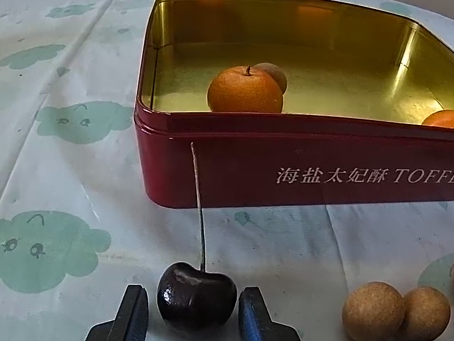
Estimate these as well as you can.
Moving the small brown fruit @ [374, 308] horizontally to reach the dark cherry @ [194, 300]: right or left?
left
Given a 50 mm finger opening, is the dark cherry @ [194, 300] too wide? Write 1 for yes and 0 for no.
0
